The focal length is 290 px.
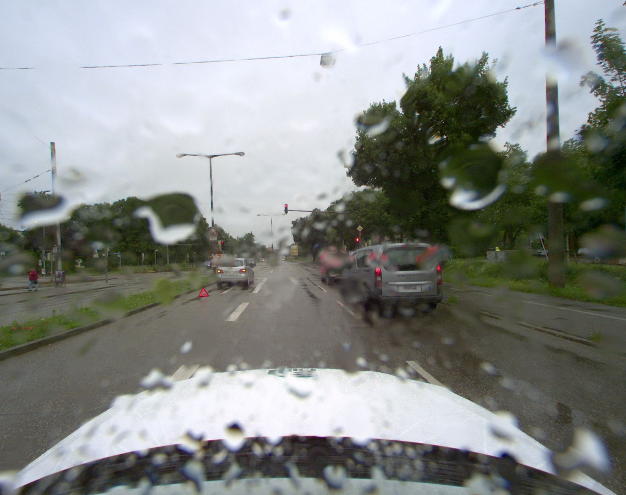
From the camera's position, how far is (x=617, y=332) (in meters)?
5.58

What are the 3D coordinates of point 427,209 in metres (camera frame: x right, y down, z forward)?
(6.29, -2.08, 17.27)

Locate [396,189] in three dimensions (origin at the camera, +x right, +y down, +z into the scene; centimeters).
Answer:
(487, -334, 1815)

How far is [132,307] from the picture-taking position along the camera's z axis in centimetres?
839

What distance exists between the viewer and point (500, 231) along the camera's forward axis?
2495 inches

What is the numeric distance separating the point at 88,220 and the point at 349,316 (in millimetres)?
90763

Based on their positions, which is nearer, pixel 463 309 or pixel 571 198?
pixel 463 309

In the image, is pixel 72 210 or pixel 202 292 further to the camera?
pixel 72 210

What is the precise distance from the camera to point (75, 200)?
73088 millimetres

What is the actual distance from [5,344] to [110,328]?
1.98 meters

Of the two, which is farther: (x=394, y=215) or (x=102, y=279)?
(x=102, y=279)

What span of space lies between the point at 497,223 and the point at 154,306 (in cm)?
7226

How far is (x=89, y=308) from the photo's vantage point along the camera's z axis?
8015 millimetres

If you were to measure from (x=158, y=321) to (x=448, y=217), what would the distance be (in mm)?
15016

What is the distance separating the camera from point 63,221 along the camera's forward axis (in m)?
69.1

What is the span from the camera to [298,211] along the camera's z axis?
27259 mm

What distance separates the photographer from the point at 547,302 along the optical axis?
8724 mm

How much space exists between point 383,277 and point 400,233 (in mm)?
14040

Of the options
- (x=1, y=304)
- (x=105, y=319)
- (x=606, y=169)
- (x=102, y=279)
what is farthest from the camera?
(x=102, y=279)

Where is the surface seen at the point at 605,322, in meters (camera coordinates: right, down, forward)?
(5.59, 1.44, 6.17)

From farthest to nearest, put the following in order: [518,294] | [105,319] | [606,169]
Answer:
[518,294] → [606,169] → [105,319]

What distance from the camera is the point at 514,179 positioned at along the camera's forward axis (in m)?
54.3

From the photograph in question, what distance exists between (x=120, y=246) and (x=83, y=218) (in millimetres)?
23335
